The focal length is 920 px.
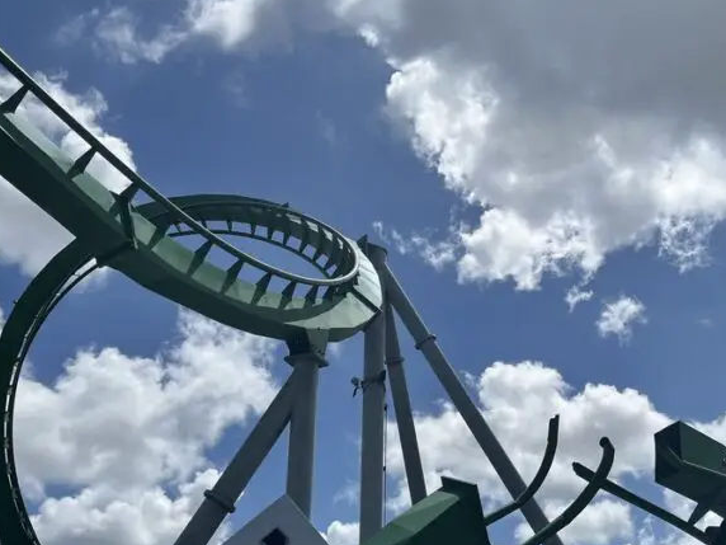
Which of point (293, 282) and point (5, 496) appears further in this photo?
point (5, 496)

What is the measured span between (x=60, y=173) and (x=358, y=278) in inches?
347

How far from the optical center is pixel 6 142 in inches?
663

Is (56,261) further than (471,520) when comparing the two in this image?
Yes

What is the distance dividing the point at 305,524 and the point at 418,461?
1224 cm

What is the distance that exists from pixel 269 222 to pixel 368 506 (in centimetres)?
819

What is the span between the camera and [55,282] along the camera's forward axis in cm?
2421

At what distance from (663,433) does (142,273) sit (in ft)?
39.2

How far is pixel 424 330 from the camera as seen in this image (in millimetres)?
24722

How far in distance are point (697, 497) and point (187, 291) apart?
1213 cm

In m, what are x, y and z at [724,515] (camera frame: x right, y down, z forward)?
(4.24, 2.84, 10.43)

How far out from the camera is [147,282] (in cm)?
2015

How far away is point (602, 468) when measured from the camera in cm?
1080

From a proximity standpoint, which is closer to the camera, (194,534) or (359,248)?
(194,534)

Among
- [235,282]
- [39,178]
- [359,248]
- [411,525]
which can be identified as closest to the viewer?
[411,525]

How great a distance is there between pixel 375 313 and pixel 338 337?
4.96ft

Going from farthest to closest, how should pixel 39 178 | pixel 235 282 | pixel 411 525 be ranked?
pixel 235 282, pixel 39 178, pixel 411 525

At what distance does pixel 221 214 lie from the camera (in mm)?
24236

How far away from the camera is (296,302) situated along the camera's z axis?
2245cm

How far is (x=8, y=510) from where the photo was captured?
26150 millimetres

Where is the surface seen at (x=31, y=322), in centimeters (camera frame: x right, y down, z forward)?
(-870, 132, 2432)

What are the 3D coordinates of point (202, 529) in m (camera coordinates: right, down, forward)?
(-3.49, 5.58, 19.69)

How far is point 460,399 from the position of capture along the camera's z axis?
24219mm
